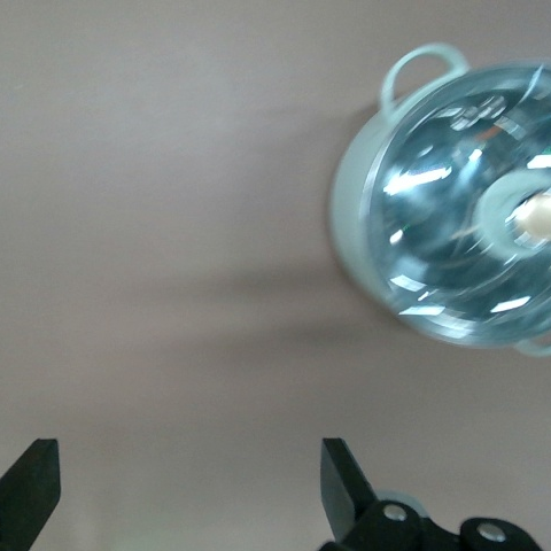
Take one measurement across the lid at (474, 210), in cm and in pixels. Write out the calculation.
Actual span ≈ 23.6 cm
Edges: (474, 71), (474, 344)
Span in pixels = 344 - 71 = 273 px
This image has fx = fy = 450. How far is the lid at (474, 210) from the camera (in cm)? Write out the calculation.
Distance from the camera = focal length · actual span / span in pixels = 450 · 23.6 / 273 = 38.9 cm
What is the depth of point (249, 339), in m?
0.546
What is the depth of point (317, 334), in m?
0.544
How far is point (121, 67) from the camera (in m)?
0.481
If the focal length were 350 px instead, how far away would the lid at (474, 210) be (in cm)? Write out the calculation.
Distance from the camera = focal length · actual span / span in pixels = 350 · 23.6 / 273 = 30.3 cm
